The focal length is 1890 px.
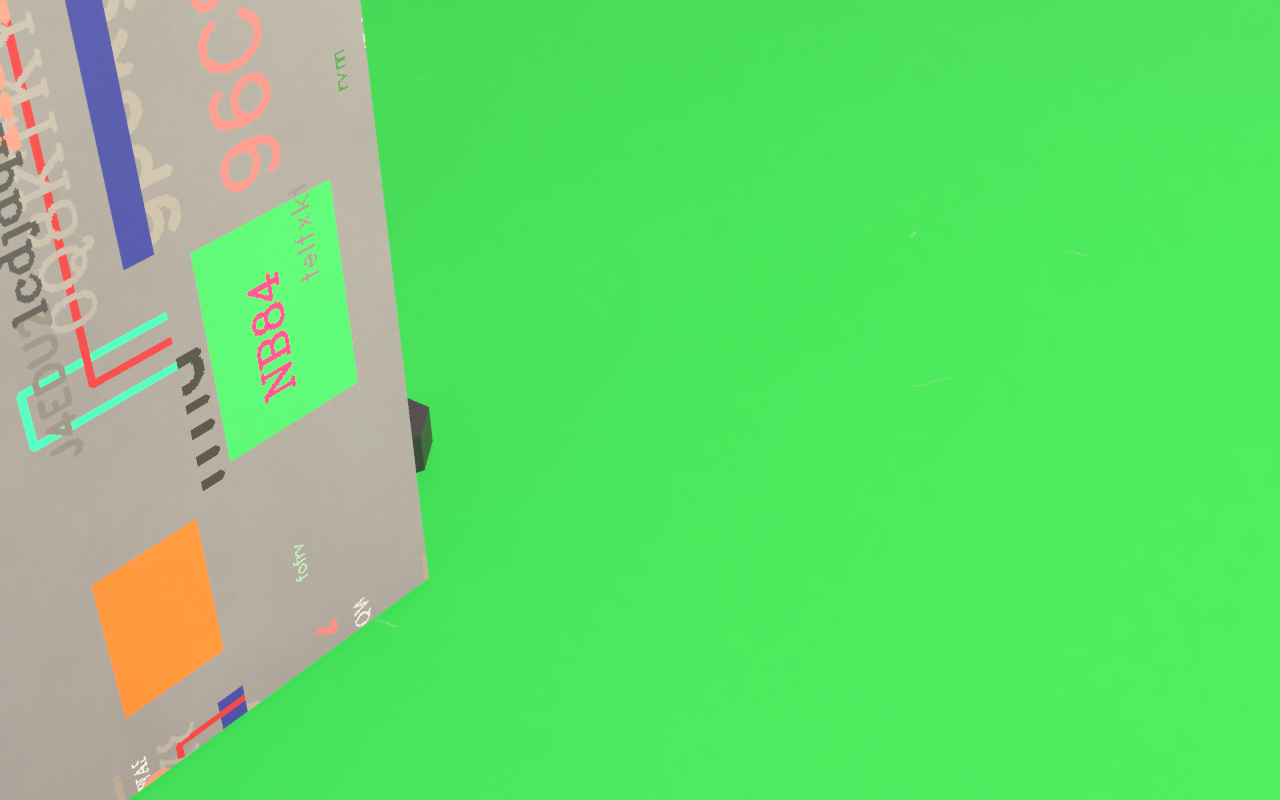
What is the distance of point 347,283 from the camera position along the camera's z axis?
35.0 cm

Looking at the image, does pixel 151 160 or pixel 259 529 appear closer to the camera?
pixel 151 160

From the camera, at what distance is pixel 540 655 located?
0.386 m

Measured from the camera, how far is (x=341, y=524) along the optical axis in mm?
375

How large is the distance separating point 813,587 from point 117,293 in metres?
0.163

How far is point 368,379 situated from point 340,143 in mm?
51

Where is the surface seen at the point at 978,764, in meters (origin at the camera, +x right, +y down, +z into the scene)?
(0.064, 0.069, 0.359)

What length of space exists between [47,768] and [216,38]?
13.3 cm

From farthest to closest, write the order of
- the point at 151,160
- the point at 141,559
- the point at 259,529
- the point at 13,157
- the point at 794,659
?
1. the point at 794,659
2. the point at 259,529
3. the point at 141,559
4. the point at 151,160
5. the point at 13,157

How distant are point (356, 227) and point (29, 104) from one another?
0.252ft

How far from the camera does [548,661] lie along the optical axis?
38.4 centimetres

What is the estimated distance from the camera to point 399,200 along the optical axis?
0.536 meters

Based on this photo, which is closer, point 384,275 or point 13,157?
point 13,157

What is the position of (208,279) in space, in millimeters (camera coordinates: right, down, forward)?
(-74, -21, 323)

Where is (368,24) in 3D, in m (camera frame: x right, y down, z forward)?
(-0.090, -0.125, 0.631)

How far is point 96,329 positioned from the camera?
308 millimetres

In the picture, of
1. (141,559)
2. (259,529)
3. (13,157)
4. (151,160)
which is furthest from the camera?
(259,529)

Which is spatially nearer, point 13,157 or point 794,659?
point 13,157

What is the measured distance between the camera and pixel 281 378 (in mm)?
346

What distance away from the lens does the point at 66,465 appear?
0.313 metres

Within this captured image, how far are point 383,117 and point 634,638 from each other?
24.4 centimetres

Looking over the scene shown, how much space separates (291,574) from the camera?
0.369 m

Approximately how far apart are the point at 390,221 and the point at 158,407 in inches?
8.22
